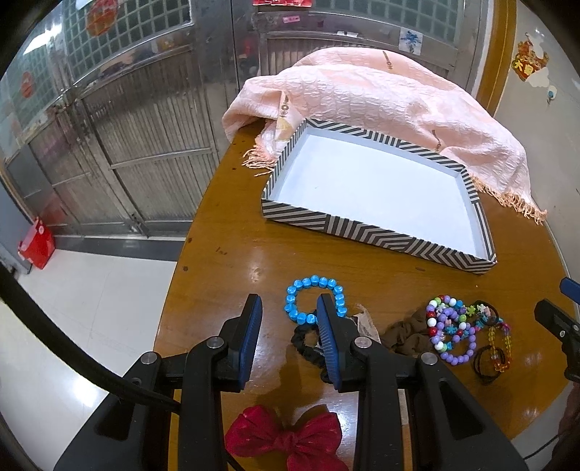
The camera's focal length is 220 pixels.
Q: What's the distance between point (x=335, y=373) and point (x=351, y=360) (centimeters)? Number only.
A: 0.8
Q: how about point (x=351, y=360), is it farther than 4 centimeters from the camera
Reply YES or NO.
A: YES
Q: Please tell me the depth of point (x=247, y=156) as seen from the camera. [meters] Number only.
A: 0.369
